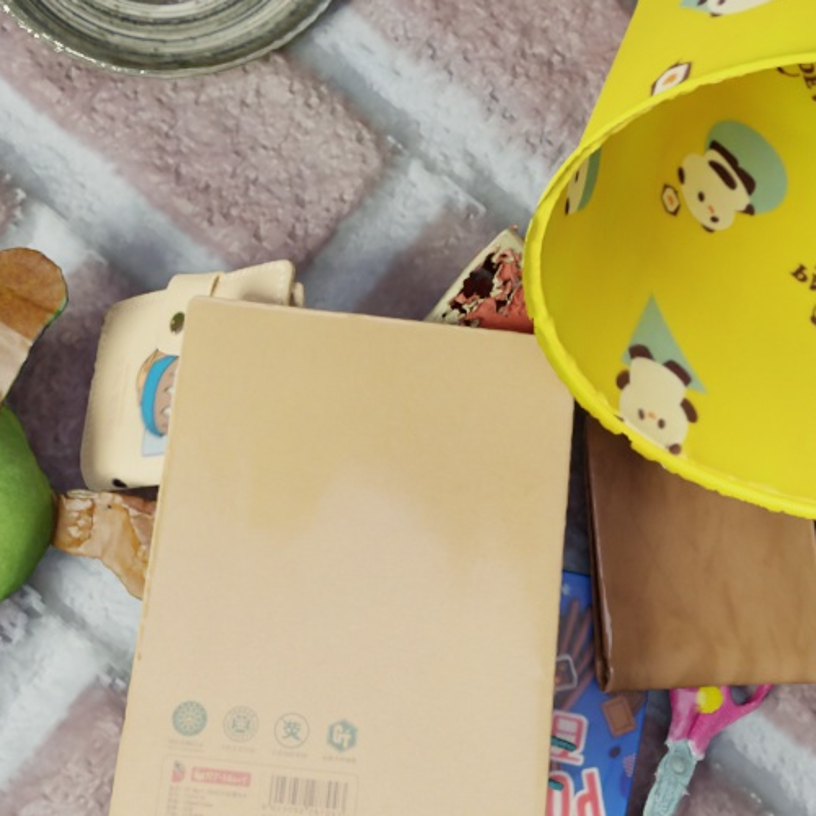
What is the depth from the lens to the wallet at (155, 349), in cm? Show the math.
Edge pixels: (276, 260), (93, 490)
True size across the view: about 11.8 cm
Size in the image = sqrt((276 - 93)^2 + (490 - 260)^2) = 294 px
Focal length: about 1500 px
Distance from the camera = focal length * true size / size in the image = 1500 * 11.8 / 294 = 60.2 cm
